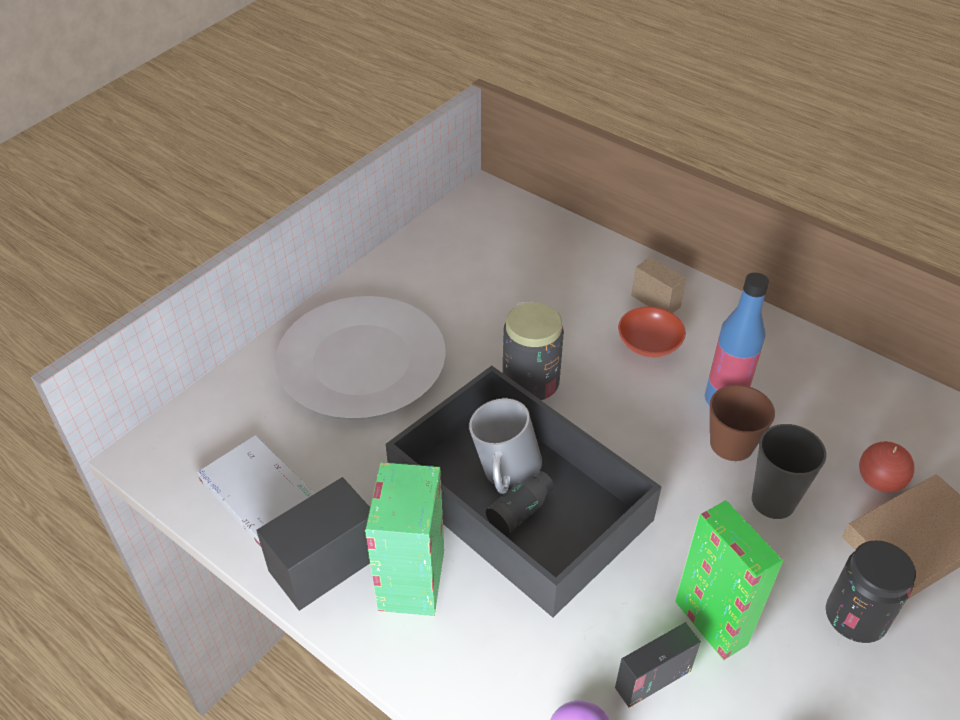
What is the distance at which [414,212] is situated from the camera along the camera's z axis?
5.619ft

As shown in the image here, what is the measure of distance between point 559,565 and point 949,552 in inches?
19.11

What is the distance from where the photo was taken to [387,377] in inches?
57.22

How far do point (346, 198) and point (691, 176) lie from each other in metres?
0.54

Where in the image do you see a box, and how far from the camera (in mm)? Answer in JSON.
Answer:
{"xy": [406, 538], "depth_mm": 1066}

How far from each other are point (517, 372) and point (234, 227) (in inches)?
73.08

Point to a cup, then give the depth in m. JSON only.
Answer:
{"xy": [789, 455], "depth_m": 1.278}

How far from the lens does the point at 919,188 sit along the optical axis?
3.13 metres

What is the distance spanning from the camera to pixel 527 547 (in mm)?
1249

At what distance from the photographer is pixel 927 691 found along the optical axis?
1.12 metres

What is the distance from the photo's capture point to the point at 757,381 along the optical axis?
4.765 ft

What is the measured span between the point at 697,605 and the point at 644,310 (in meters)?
0.52

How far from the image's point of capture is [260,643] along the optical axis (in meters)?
1.98

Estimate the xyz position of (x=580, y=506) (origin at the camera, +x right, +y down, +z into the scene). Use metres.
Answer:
(0.134, 0.195, 1.293)

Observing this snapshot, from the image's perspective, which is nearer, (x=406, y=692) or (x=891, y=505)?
(x=406, y=692)

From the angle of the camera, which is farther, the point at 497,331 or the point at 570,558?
the point at 497,331

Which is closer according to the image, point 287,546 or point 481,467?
point 287,546

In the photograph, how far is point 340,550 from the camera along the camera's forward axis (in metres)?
1.17

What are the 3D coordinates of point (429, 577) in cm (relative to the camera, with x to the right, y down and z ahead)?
(-5.8, 25.1, 112.0)
